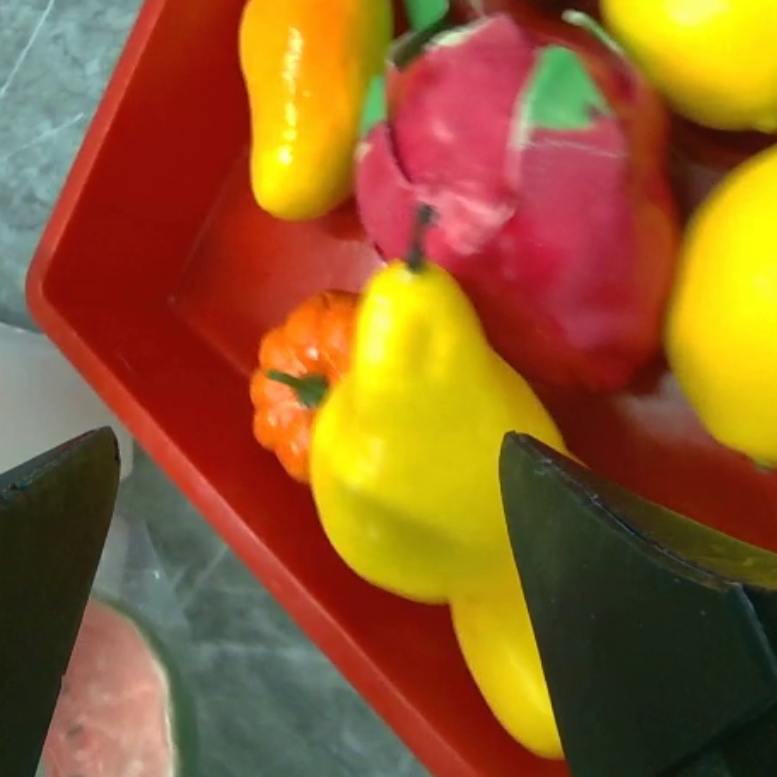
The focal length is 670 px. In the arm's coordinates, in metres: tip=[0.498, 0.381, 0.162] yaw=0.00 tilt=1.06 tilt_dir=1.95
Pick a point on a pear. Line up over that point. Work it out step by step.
Pear: at (419, 436)
Spot straight below the gripper: (369, 442)
Gap right in the picture ≈ 0.013 m
Gap up in the picture ≈ 0.002 m
Picture right, in the arm's axes = (cos(yaw), sin(yaw)) = (cos(0.00), sin(0.00)) = (1.000, 0.000)
Picture up, in the arm's axes = (-sin(yaw), cos(yaw)) = (0.000, 1.000)
Move = gap right × picture right + gap up × picture up = 0.013 × (1.000, 0.000) + 0.002 × (0.000, 1.000) = (0.013, 0.002) m
Goal = tip + move = (0.498, 0.381) + (0.013, 0.002) = (0.511, 0.383) m
Distance to move = √(0.013² + 0.002²) = 0.013 m
Lined up before moving (within 0.02 m)? 0.013 < 0.02, so yes
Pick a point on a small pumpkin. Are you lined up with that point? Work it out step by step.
Small pumpkin: at (291, 391)
Spot straight below the gripper: (369, 442)
Gap right in the picture ≈ -0.066 m
Gap up in the picture ≈ 0.015 m
Picture right, in the arm's axes = (cos(yaw), sin(yaw)) = (cos(0.00), sin(0.00)) = (1.000, 0.000)
Picture up, in the arm's axes = (-sin(yaw), cos(yaw)) = (0.000, 1.000)
Move = gap right × picture right + gap up × picture up = -0.066 × (1.000, 0.000) + 0.015 × (0.000, 1.000) = (-0.066, 0.015) m
Goal = tip + move = (0.498, 0.381) + (-0.066, 0.015) = (0.432, 0.396) m
Distance to move = √((-0.066)² + 0.015²) = 0.068 m
Lined up (within 0.02 m)? 0.068 ≥ 0.02, so no
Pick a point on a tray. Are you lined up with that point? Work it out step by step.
Tray: at (113, 248)
Spot straight below the gripper: (369, 442)
Gap right in the picture ≈ -0.173 m
Gap up in the picture ≈ 0.085 m
Picture right, in the arm's axes = (cos(yaw), sin(yaw)) = (cos(0.00), sin(0.00)) = (1.000, 0.000)
Picture up, in the arm's axes = (-sin(yaw), cos(yaw)) = (0.000, 1.000)
Move = gap right × picture right + gap up × picture up = -0.173 × (1.000, 0.000) + 0.085 × (0.000, 1.000) = (-0.173, 0.085) m
Goal = tip + move = (0.498, 0.381) + (-0.173, 0.085) = (0.325, 0.466) m
Distance to move = √((-0.173)² + 0.085²) = 0.193 m
Lined up (within 0.02 m)? 0.193 ≥ 0.02, so no
